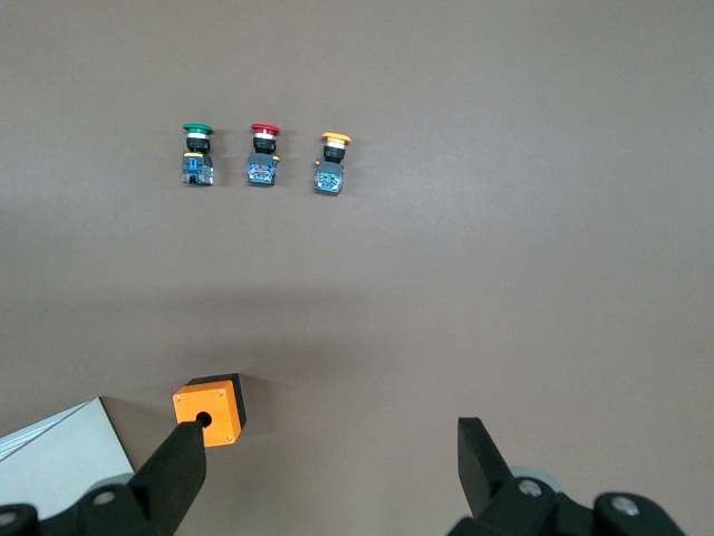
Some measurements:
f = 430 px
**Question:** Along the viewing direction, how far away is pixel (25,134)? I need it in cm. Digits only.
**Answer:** 60

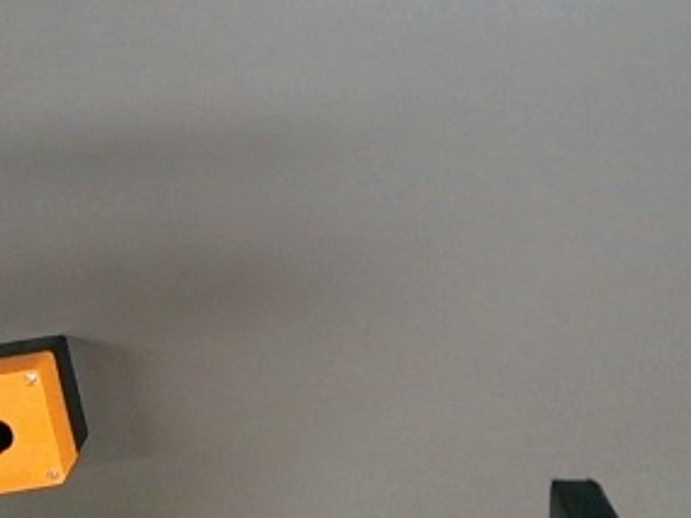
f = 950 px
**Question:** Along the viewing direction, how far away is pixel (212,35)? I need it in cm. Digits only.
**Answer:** 59

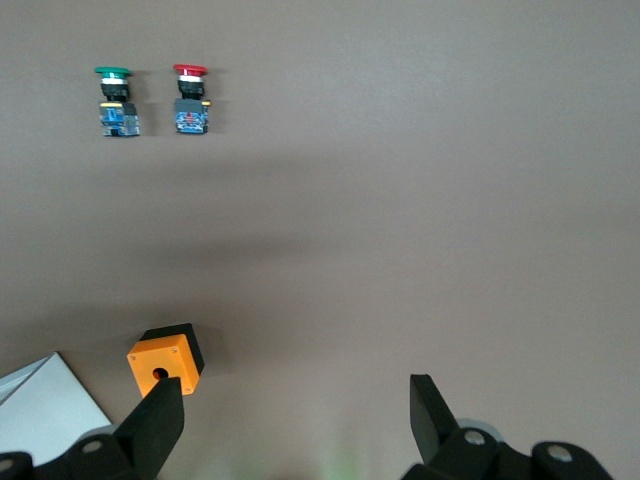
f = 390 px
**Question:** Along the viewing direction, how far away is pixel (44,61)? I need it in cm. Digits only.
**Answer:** 46

